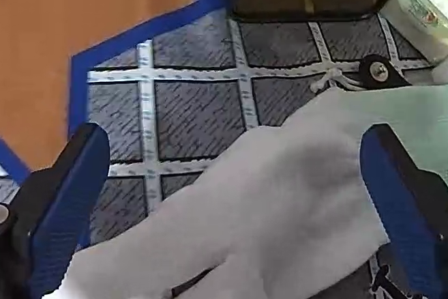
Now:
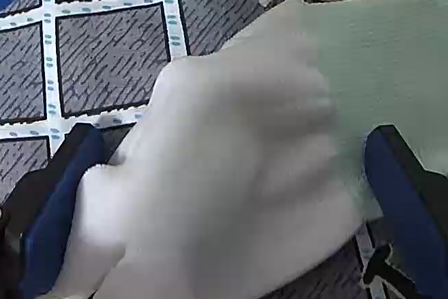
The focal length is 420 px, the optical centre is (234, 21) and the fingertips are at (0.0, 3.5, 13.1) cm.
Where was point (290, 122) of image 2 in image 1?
[330, 175]
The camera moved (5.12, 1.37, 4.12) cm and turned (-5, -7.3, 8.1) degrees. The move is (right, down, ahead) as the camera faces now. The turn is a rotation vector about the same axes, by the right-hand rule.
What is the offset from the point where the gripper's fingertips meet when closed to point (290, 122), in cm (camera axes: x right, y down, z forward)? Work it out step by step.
Same point in image 1: (330, 175)
Lens distortion: too large to triangulate
Depth by eye ≈ 10.7 cm
Right of the camera = (x - centre x) · depth / focal length = (290 - 234) · 10.7 / 420 = 1.4 cm
Down from the camera = (y - centre y) · depth / focal length = (122 - 21) · 10.7 / 420 = 2.6 cm
Offset = (right, down, depth) - fingertips = (1.4, 2.6, 10.7) - (0.0, 3.5, 13.1) = (1.4, -0.9, -2.4) cm
Between the fingers? maybe
